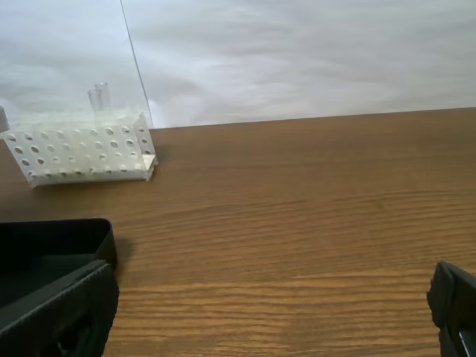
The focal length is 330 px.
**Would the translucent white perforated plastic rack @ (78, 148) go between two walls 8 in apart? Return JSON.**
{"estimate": true}

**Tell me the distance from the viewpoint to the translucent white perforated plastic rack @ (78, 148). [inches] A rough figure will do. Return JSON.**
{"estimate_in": 18}

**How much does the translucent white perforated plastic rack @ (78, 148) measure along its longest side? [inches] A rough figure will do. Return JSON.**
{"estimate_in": 7}

